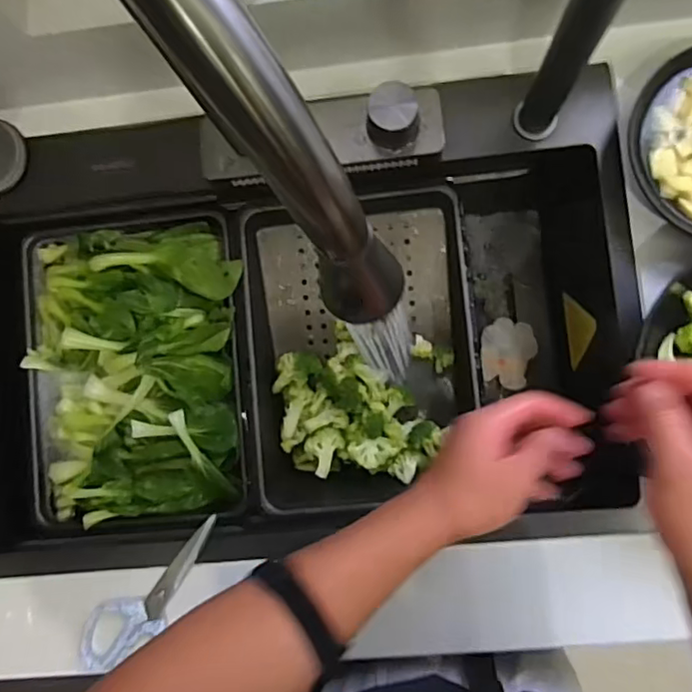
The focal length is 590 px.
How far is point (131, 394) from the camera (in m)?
0.639
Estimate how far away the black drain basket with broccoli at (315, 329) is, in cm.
67.8
